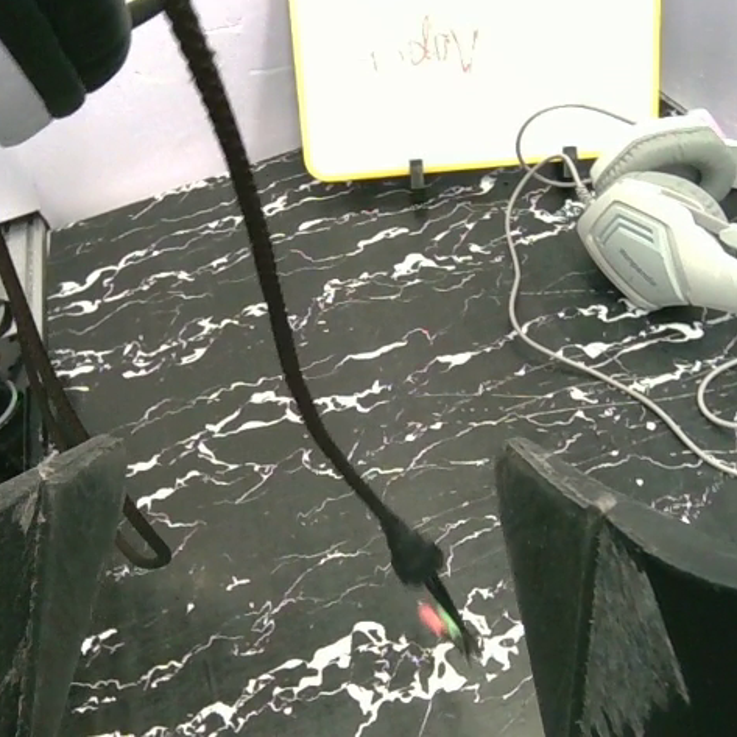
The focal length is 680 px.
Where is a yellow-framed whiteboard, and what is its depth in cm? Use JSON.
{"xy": [430, 66], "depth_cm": 66.7}
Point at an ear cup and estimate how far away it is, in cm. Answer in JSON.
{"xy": [683, 151], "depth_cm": 54.0}
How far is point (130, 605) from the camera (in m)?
0.465
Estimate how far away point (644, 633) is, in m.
0.079
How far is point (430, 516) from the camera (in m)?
0.469
